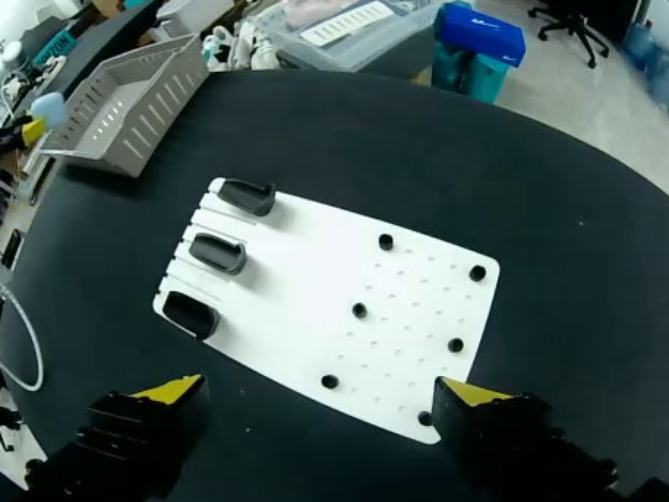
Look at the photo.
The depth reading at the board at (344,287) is 251 mm.
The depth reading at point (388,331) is 233 mm.
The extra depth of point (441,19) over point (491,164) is 608 mm.
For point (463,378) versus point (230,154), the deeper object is point (230,154).
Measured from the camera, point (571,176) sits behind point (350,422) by 38 mm.
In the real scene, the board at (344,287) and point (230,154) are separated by 212 mm, point to point.
